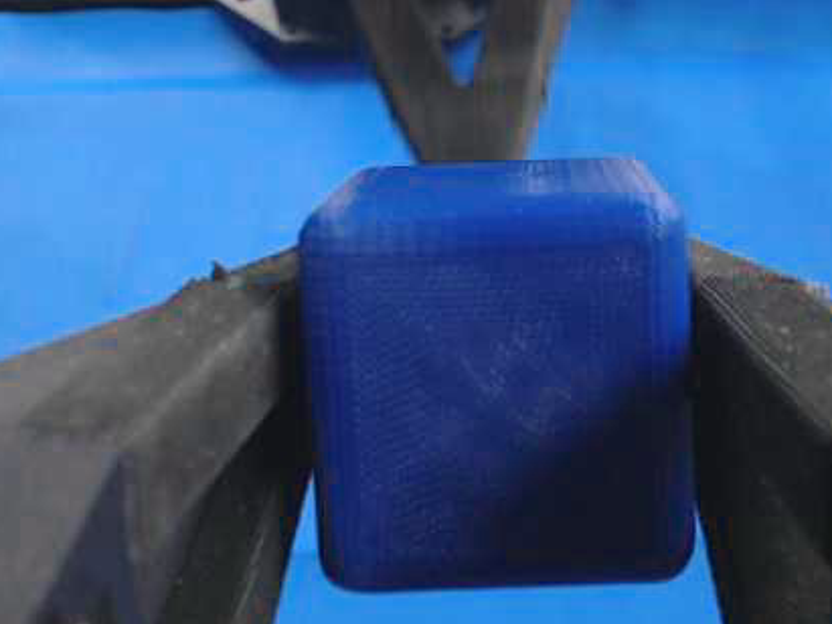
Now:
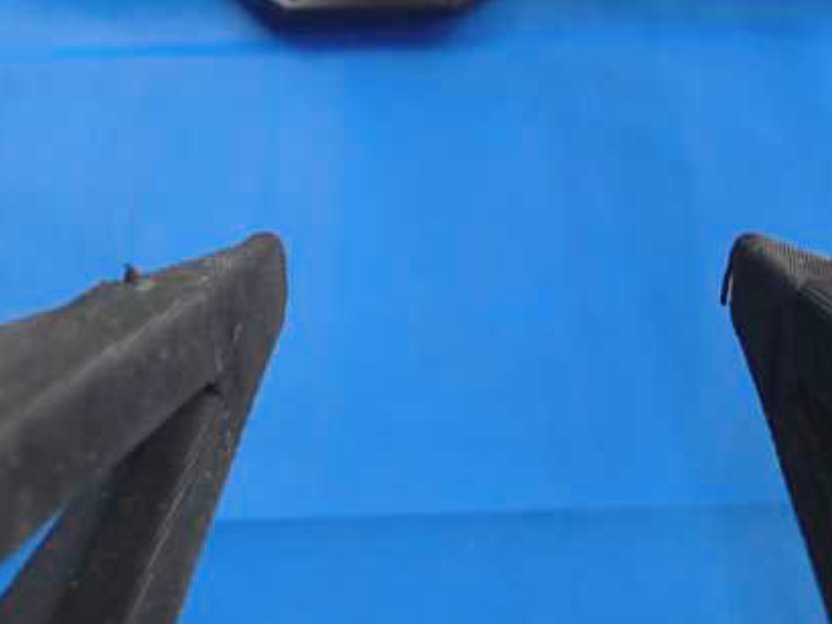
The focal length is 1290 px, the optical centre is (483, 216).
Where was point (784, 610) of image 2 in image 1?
out of view
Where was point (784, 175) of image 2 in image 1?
[780, 206]
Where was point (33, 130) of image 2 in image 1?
[31, 165]
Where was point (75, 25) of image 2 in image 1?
[74, 59]
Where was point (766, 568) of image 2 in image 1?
hidden
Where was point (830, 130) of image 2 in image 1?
[826, 161]
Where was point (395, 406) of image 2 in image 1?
hidden
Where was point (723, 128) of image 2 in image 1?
[719, 159]
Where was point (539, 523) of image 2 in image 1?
hidden
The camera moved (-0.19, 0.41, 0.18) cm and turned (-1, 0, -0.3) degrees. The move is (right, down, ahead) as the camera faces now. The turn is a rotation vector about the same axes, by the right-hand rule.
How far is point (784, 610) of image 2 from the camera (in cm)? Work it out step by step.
In image 1: out of view, so can't triangulate
Depth ≈ 45.8 cm
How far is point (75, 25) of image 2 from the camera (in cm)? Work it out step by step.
In image 1: (74, 59)
Lens distortion: small
Without the rotation = (74, 59) rotated by (1, 0, 0.3) degrees = (74, 34)
Disparity in y = 34 - 25 = 9 px, too small to triangulate
Depth ≈ 64.8 cm
